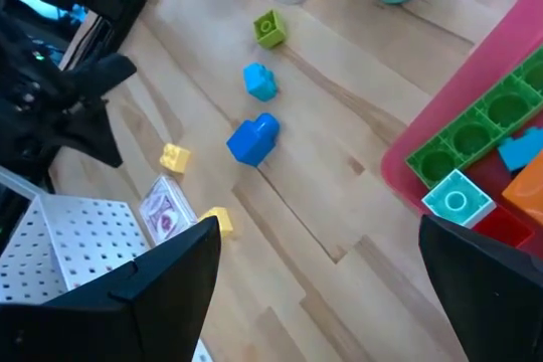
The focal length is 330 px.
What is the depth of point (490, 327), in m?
0.07
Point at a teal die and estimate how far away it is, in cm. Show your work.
Location: (457, 201)
Opposite edges: (439, 183), (478, 222)
Span in the image = sqrt((478 - 439)**2 + (222 - 183)**2) = 55 px
Physical span ~ 3.5 cm
Depth = focal length * physical span / span in the image = 330 * 3.5 / 55 = 21.0 cm
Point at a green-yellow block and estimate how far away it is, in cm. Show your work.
Location: (269, 24)
Opposite edges: (261, 17), (278, 43)
Span in the image = sqrt((278 - 261)**2 + (43 - 17)**2) = 31 px
Physical span ~ 3.8 cm
Depth = focal length * physical span / span in the image = 330 * 3.8 / 31 = 40.5 cm
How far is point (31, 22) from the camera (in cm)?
133.0
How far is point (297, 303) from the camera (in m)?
0.33
